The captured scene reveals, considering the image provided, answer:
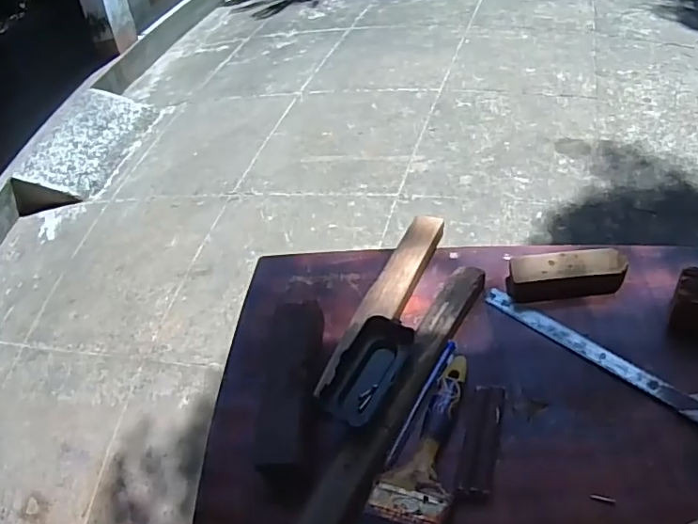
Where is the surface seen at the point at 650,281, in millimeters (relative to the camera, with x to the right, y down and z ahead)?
(320, 16, 559)

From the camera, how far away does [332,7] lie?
3.412 metres

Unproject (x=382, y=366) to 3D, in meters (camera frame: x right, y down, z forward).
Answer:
(0.030, 0.095, 0.528)

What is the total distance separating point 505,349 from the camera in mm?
541

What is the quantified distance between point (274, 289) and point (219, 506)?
256 mm

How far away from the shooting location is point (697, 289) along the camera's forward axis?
477mm

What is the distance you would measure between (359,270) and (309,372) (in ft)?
0.532

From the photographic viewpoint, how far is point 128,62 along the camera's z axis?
3.221 meters

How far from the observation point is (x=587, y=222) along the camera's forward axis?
1.780 meters

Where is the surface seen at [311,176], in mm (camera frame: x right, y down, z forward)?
(-150, -316, 2162)

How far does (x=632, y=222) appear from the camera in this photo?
68.62 inches

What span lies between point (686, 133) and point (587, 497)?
2.174m

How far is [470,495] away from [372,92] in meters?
2.369

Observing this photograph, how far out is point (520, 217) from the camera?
185.5 cm

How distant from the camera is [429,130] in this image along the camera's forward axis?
2.299 metres

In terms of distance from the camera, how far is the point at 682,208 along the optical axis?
175.6 centimetres
